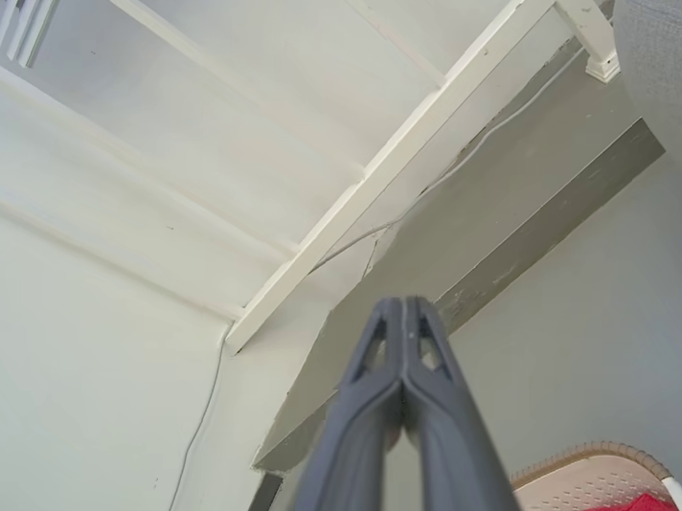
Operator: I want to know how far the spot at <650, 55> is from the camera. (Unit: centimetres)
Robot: around 30.9 centimetres
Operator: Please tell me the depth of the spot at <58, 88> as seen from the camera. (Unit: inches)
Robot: around 35.1 inches
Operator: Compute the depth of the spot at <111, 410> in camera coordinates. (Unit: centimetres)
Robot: around 86.2 centimetres
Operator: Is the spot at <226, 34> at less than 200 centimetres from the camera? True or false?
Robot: true
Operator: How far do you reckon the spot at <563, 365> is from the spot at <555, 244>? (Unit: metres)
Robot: around 0.196 metres
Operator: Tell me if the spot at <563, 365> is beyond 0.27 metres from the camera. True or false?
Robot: true
